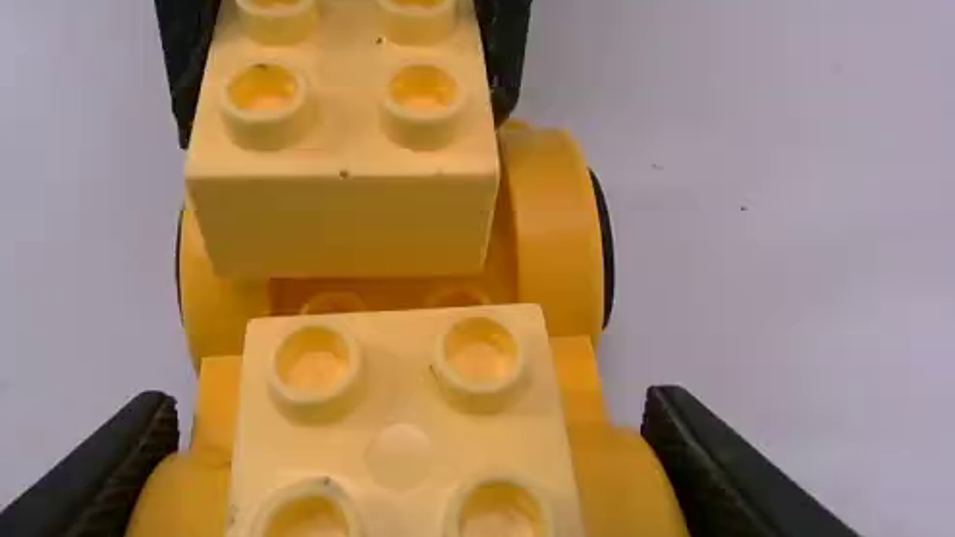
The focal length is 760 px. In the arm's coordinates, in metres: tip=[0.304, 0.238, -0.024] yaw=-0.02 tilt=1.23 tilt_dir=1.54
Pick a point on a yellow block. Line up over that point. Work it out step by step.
Yellow block: at (342, 159)
Going straight down, the gripper lands at: (424, 435)
Error right in the image ≈ -0.009 m
Error up in the image ≈ 0.014 m
Image right, in the arm's axes = (cos(yaw), sin(yaw)) = (cos(-0.02), sin(-0.02)) = (1.000, -0.020)
Image up, in the arm's axes = (-sin(yaw), cos(yaw)) = (0.020, 1.000)
Move = error right · image right + error up · image up = -0.009 · (1.000, -0.020) + 0.014 · (0.020, 1.000) = (-0.009, 0.014) m
New position = tip + move = (0.304, 0.238) + (-0.009, 0.014) = (0.295, 0.252) m
Length of the move = √((-0.009)² + 0.014²) = 0.017 m
Lined up to begin with (within 0.02 m)? 0.017 < 0.02, so yes
